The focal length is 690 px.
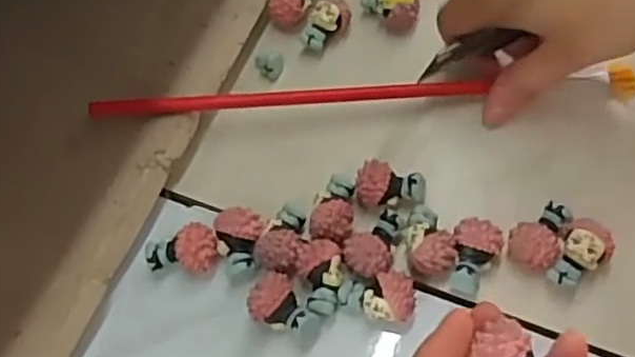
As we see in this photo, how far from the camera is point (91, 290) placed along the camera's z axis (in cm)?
28.1

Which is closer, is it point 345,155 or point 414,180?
point 414,180

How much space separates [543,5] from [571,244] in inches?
3.68

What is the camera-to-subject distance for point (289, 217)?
0.292 m

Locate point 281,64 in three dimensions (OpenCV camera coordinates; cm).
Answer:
(-1.8, -5.5, 33.7)

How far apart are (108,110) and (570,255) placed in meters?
0.206

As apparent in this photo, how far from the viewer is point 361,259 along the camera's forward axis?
0.274 meters

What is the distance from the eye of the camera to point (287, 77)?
1.110 ft

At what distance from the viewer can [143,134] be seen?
0.310 m

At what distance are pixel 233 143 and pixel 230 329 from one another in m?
0.089

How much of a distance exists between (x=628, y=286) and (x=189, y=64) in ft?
0.710

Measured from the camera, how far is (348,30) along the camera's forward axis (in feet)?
1.124

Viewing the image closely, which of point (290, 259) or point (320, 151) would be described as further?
point (320, 151)

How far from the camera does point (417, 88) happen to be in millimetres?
315

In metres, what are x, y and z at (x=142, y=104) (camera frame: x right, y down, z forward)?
(-0.078, -0.033, 0.311)

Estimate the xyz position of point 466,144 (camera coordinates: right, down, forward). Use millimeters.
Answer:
(68, -16, 316)

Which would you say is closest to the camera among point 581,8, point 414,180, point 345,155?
point 581,8

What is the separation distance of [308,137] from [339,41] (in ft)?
0.178

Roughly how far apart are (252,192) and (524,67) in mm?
131

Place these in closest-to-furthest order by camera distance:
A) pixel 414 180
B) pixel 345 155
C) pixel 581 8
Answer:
pixel 581 8 → pixel 414 180 → pixel 345 155

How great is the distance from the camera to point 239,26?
1.109ft

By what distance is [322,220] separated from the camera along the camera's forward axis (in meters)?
0.281

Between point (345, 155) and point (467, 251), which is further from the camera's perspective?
point (345, 155)
